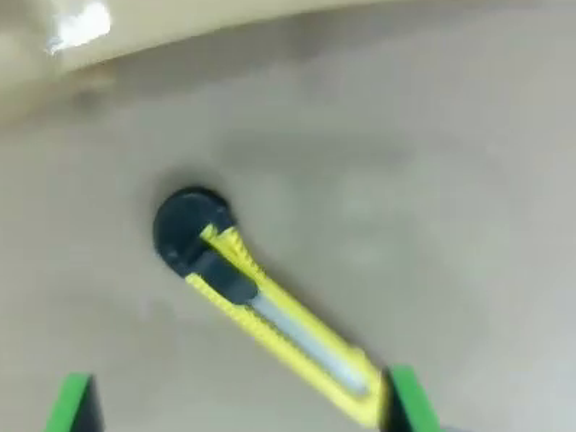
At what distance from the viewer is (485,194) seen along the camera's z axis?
0.239 metres

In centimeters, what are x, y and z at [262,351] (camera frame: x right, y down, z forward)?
(-1.1, 6.4, 24.2)

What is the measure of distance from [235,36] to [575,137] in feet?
0.573

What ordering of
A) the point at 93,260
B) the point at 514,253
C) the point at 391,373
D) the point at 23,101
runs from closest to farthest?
1. the point at 391,373
2. the point at 23,101
3. the point at 93,260
4. the point at 514,253

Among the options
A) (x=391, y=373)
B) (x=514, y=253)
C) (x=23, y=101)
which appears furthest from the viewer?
(x=514, y=253)

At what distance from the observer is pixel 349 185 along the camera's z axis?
0.753 feet

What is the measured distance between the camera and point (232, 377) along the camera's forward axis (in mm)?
244

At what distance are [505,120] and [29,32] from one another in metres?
0.204

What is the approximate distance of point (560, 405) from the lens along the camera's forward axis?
278mm

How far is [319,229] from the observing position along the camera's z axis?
0.232 metres

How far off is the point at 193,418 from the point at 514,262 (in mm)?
180

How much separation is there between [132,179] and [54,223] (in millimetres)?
41

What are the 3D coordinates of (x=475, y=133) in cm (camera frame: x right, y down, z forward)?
(8.7, -3.8, 23.2)

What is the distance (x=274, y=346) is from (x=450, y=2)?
0.577 ft

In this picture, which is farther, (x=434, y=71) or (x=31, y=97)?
(x=434, y=71)

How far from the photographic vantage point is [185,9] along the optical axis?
129mm

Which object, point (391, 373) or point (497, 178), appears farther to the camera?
point (497, 178)

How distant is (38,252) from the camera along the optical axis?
218mm

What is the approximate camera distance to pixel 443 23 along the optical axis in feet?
0.717

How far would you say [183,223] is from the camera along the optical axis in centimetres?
21.4

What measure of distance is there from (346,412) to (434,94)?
0.531ft

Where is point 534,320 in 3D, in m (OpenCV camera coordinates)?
(0.135, 0.055, 0.260)
